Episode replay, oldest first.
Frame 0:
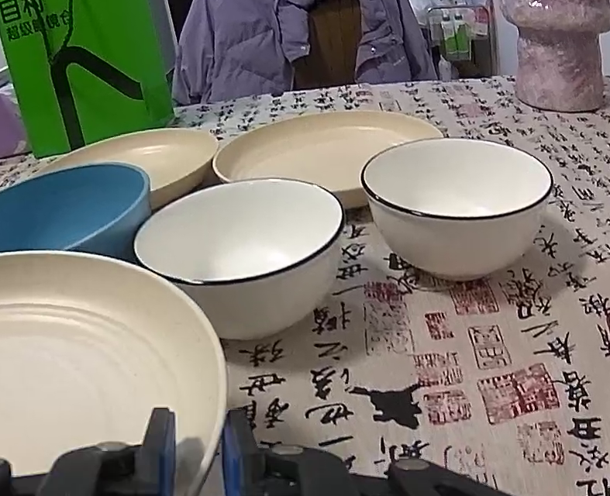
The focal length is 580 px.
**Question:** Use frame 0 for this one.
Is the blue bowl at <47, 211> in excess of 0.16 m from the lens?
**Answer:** yes

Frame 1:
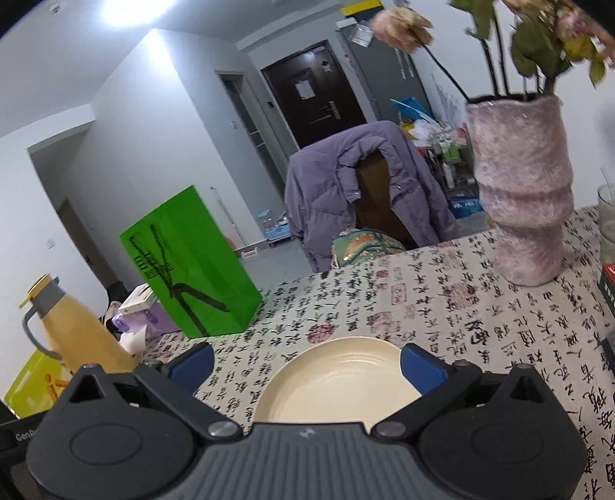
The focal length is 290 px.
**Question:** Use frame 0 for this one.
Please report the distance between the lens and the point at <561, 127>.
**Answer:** It's roughly 0.553 m from the lens.

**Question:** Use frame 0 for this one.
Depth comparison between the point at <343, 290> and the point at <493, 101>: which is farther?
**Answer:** the point at <493, 101>

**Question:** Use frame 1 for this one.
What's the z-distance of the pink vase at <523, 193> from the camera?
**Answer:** Approximately 0.230 m.

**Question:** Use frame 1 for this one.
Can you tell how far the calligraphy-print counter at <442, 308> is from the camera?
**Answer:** 0.355 m from the camera.

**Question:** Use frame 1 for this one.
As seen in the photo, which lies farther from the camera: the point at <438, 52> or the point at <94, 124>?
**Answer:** Probably the point at <94, 124>.

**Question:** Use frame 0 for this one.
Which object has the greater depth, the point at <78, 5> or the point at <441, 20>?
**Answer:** That would be the point at <441, 20>.

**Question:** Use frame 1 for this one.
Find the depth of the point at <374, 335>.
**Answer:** Roughly 0.375 m.

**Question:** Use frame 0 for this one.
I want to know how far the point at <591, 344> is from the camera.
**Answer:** Roughly 0.270 m from the viewpoint.

